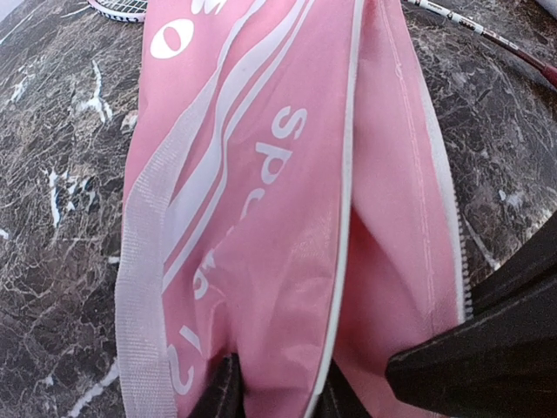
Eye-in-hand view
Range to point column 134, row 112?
16.1 cm
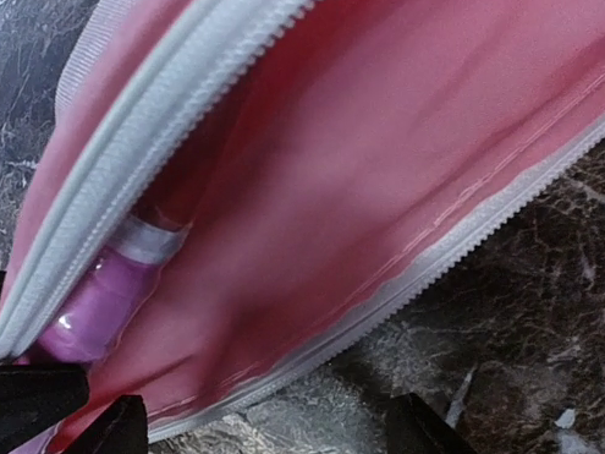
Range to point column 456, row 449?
6.9 cm
